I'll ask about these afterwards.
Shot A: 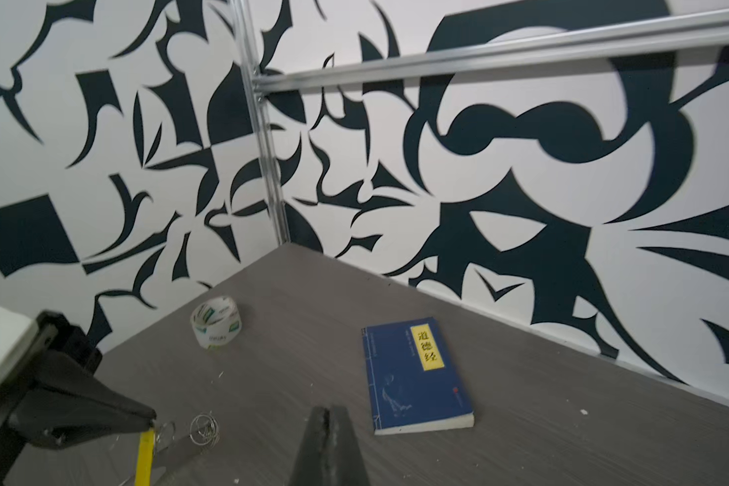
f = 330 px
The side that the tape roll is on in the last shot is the left.
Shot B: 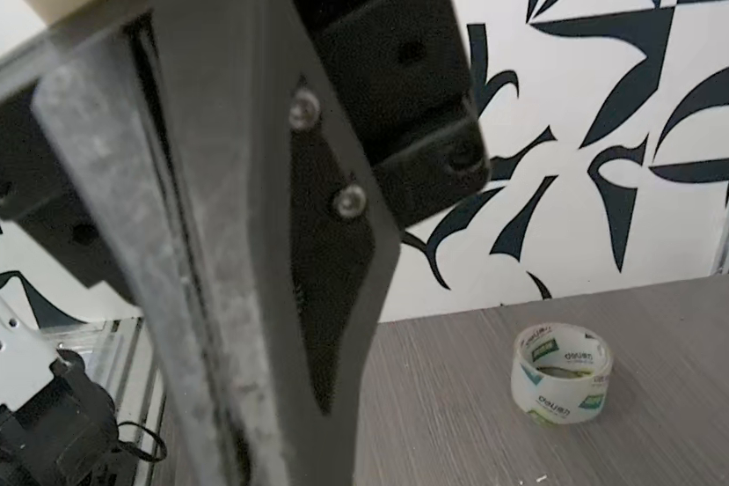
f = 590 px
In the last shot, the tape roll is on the right.
